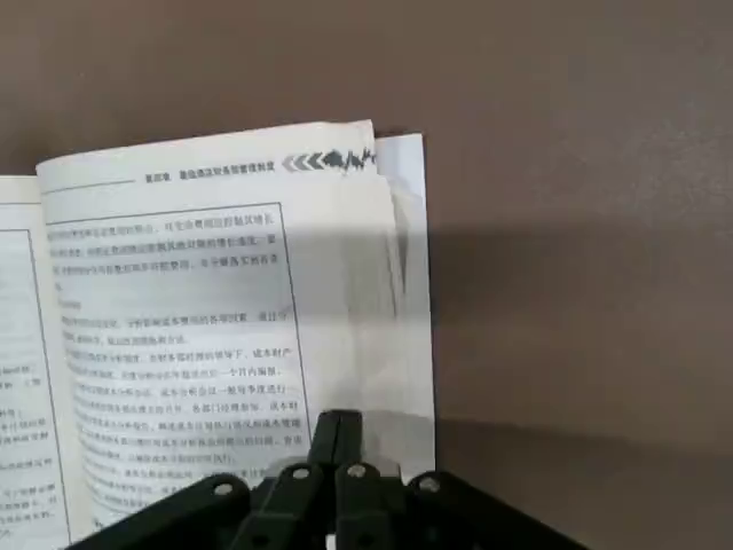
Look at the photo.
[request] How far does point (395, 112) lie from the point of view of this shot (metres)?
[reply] Approximately 0.146 metres
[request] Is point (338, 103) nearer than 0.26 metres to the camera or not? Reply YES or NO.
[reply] YES
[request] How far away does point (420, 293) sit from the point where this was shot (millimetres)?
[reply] Approximately 148 millimetres
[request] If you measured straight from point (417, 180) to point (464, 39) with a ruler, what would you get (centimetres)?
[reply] Approximately 4.4 centimetres
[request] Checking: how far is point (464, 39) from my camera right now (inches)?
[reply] Approximately 5.3 inches
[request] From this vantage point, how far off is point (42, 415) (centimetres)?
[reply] Approximately 20.6 centimetres
